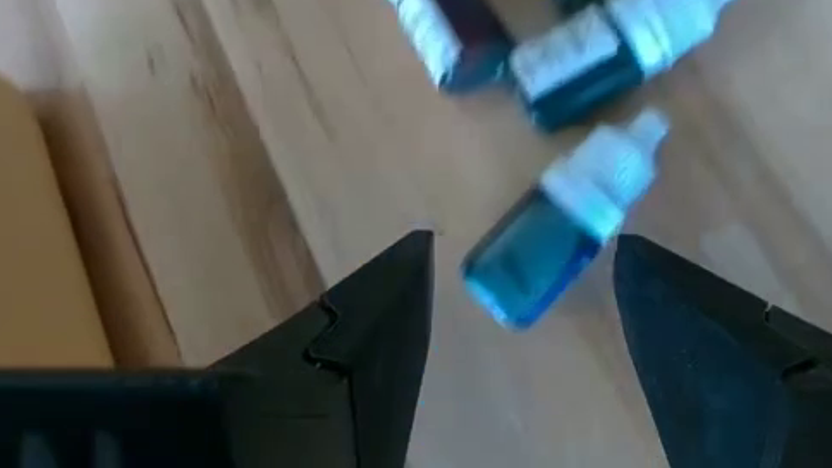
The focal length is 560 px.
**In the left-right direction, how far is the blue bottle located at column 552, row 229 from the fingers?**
Seen from the wrist camera, the blue bottle located at column 552, row 229 is offset from the fingertips by 0.3 centimeters to the right.

